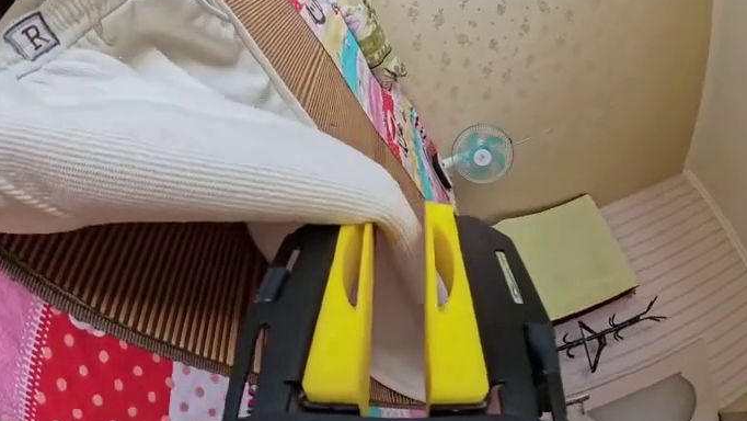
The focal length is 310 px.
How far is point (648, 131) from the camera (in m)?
2.312
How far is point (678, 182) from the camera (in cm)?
272.9
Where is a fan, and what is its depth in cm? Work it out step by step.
Location: (482, 152)
Edges: (465, 178), (500, 130)
Apparent size = √((500 − 465)² + (178 − 130)²) = 59 px
Real size ≈ 40.6 cm
Distance = focal length × real size / apparent size = 310 × 40.6 / 59 = 213.3 cm
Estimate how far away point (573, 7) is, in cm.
157.2
